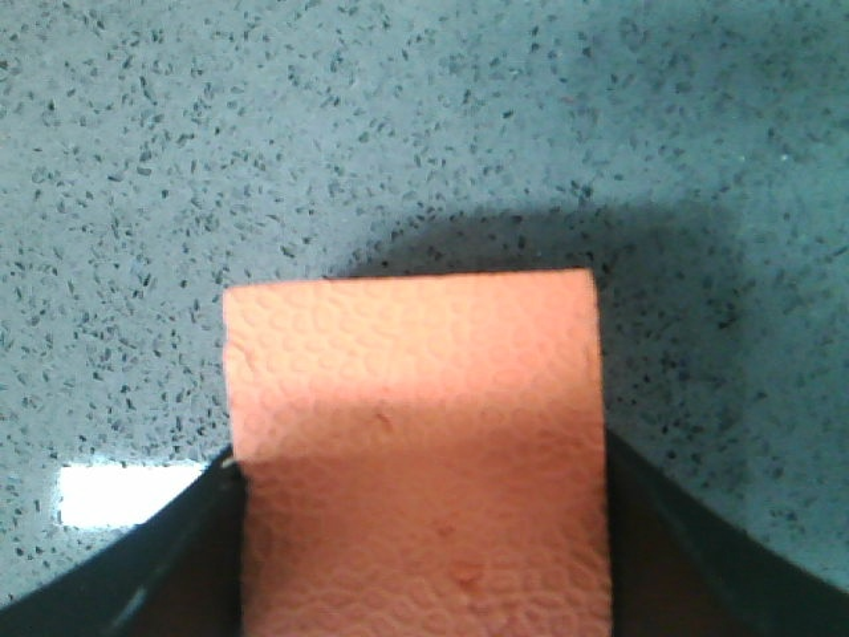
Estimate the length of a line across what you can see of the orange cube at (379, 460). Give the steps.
True size ~ 5.5 cm
Endpoints: (241, 466), (604, 452)
Apparent size = sqrt((604 - 241)**2 + (466 - 452)**2) = 363 px
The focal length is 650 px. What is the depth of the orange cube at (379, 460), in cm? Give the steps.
Depth = focal length * true size / apparent size = 650 * 5.5 / 363 = 9.8 cm
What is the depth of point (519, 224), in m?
0.17
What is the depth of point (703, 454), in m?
0.16
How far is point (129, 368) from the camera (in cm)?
17.4
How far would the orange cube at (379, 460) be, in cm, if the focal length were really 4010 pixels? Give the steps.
Depth = focal length * true size / apparent size = 4010 * 5.5 / 363 = 60.8 cm
